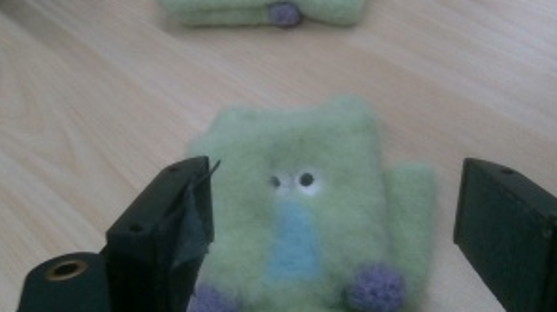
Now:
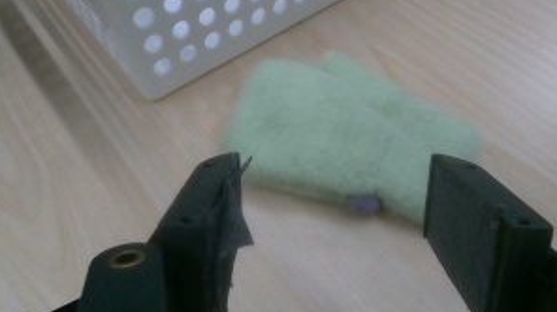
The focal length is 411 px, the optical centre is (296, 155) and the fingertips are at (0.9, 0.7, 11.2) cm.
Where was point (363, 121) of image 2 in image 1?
out of view
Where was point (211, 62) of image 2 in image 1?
out of view
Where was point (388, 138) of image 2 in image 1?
out of view
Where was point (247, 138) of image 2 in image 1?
out of view
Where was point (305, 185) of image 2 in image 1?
[230, 6]
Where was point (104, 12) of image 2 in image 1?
out of view
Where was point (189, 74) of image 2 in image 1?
out of view
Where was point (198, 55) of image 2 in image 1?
out of view
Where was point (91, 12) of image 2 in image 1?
out of view
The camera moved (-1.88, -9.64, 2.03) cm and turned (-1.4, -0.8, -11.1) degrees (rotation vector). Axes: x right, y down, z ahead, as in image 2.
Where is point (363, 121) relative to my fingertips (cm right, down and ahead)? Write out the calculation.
Match in image 1: out of view, so can't triangulate
Depth ≈ 18.9 cm
Right of the camera = (x - centre x) * depth / focal length = (363 - 296) * 18.9 / 411 = 3.1 cm
Down from the camera = (y - centre y) * depth / focal length = (121 - 155) * 18.9 / 411 = -1.6 cm
From the fingertips = (right, down, depth) - fingertips = (3.1, -1.6, 18.9) - (0.9, 0.7, 11.2) = (2.2, -2.3, 7.7) cm
If I closed now, would that point be between the fingertips? no
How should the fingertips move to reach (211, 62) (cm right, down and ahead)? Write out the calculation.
Match in image 1: out of view, so can't triangulate
Depth ≈ 22.6 cm
Right of the camera = (x - centre x) * depth / focal length = (211 - 296) * 22.6 / 411 = -4.7 cm
Down from the camera = (y - centre y) * depth / focal length = (62 - 155) * 22.6 / 411 = -5.1 cm
From the fingertips = (right, down, depth) - fingertips = (-4.7, -5.1, 22.6) - (0.9, 0.7, 11.2) = (-5.6, -5.8, 11.4) cm
If I closed now, would that point be between the fingertips? no
